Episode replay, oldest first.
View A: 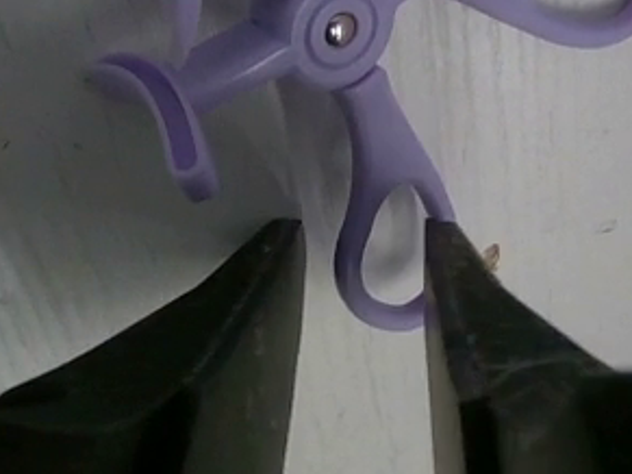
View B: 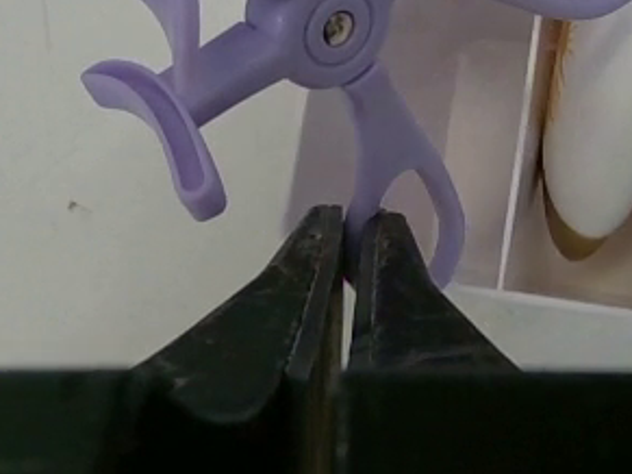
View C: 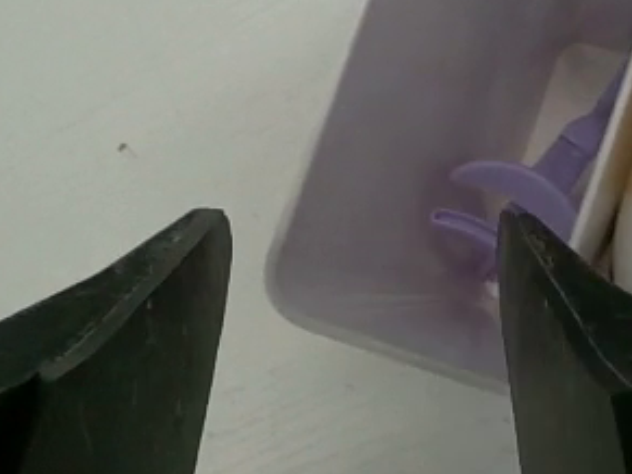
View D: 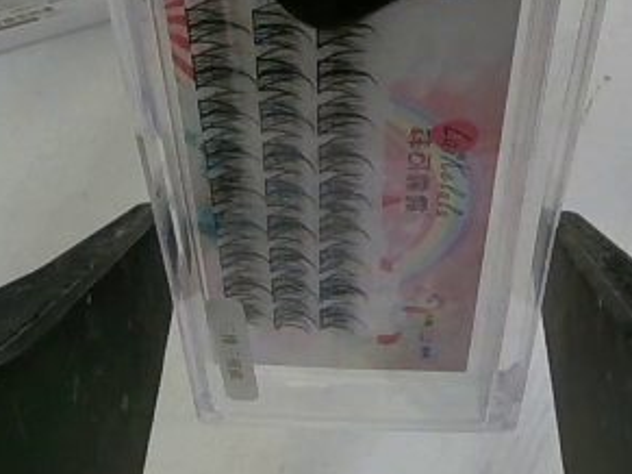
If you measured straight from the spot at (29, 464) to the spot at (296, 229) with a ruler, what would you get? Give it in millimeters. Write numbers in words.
Fifty-five millimetres.

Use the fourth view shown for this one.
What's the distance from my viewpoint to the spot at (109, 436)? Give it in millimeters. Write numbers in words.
One hundred nineteen millimetres.

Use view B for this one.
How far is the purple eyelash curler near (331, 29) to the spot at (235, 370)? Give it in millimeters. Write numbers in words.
Fifty-seven millimetres.

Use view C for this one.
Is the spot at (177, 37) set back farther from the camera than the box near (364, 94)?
Yep.

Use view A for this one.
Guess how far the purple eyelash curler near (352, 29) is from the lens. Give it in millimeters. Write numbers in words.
One hundred sixteen millimetres.

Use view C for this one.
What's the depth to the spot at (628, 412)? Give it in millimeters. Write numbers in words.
Sixty-eight millimetres.

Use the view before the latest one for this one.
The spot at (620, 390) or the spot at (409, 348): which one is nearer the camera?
The spot at (620, 390).

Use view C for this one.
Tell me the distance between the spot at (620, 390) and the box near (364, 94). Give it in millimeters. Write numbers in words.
Ninety-nine millimetres.

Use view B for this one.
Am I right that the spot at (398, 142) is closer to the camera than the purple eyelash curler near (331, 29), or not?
Nope.

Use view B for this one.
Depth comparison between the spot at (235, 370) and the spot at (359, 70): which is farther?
The spot at (359, 70).

